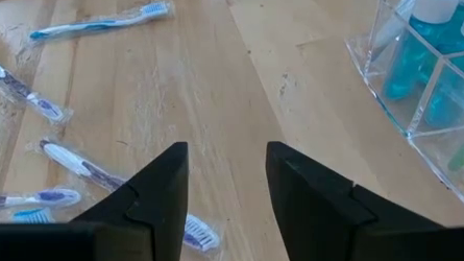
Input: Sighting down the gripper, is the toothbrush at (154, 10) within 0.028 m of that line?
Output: Nope
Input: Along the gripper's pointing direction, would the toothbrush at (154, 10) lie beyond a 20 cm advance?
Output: Yep
